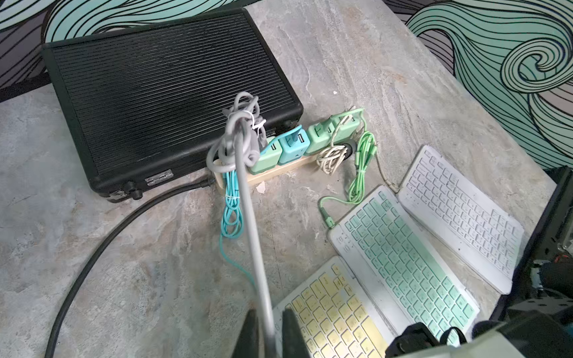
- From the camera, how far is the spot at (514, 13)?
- 0.532 m.
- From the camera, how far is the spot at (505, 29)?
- 0.552 m.
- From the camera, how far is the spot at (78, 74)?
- 0.268 m.
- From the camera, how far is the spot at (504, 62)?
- 0.578 m.
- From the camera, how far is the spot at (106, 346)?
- 0.236 m.
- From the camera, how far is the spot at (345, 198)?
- 0.390 m.
